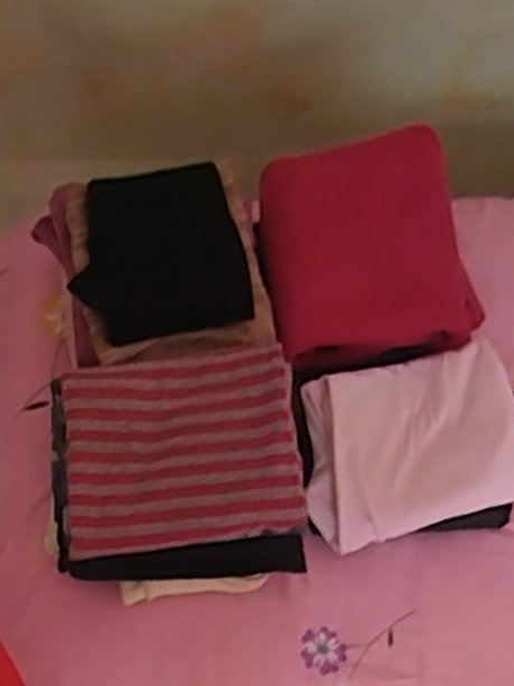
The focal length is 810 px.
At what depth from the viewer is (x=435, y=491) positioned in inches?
31.09

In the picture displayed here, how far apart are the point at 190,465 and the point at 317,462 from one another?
15.9cm

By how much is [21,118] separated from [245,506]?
77.5 cm

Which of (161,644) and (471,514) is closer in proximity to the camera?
(161,644)

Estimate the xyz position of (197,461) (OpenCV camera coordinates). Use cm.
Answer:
(-5.2, 10.4, 70.3)

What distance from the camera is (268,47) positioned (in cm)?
117.0

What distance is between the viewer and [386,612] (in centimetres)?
77.8

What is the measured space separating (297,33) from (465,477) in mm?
662

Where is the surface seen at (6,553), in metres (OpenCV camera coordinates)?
(-0.246, 0.206, 0.759)

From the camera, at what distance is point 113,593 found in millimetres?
733

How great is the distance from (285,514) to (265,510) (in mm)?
18

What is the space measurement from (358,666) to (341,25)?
830mm

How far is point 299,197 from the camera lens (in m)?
0.85

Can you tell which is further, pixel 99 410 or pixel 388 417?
pixel 388 417

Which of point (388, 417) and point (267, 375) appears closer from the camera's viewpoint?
point (267, 375)

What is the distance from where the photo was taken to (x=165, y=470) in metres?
0.70

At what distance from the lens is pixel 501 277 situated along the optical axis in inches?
39.49

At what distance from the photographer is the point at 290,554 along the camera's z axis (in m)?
0.74

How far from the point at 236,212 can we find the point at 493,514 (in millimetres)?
398

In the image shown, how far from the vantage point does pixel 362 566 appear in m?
0.80

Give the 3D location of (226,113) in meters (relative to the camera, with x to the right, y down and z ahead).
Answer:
(-0.048, -0.319, 1.236)
